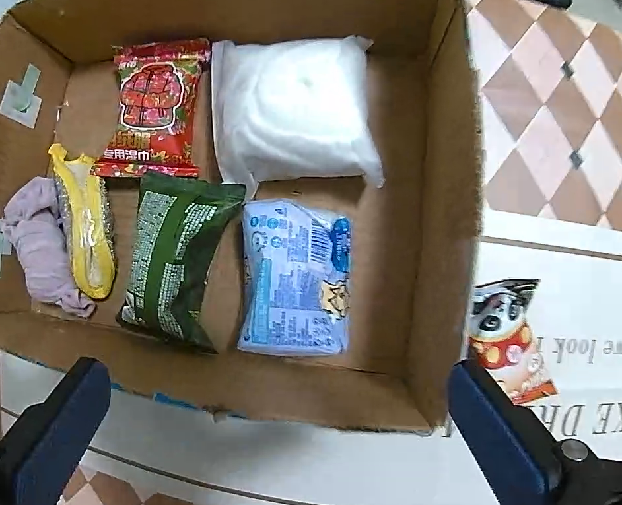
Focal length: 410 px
<question>How far off is the spot at pixel 86,352 from whoever took this picture?</question>
<answer>22.6 cm</answer>
<question>What is the direct line distance between the spot at pixel 93,160 and the spot at pixel 523,188?</question>
<answer>35.1 cm</answer>
<question>The cardboard box at 452,193 closer than 10 cm to the lens?</question>
<answer>Nope</answer>
<question>How do the spot at pixel 316,410 and the spot at pixel 221,191 compare, which is closer to the camera?</question>
<answer>The spot at pixel 316,410</answer>
